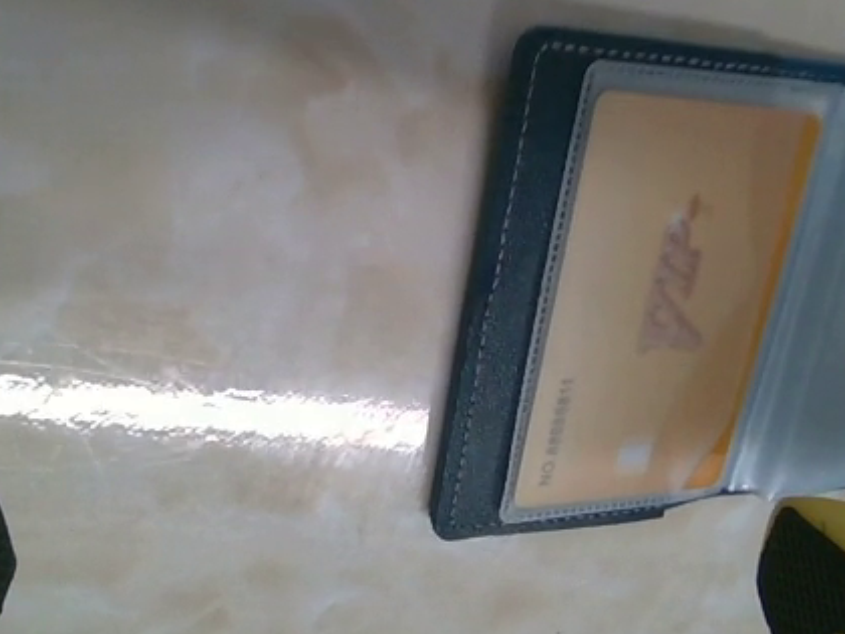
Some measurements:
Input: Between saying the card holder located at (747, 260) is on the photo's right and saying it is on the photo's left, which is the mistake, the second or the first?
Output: the second
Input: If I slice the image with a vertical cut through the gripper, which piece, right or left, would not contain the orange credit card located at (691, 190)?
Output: left
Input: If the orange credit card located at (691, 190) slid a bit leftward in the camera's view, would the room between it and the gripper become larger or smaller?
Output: smaller
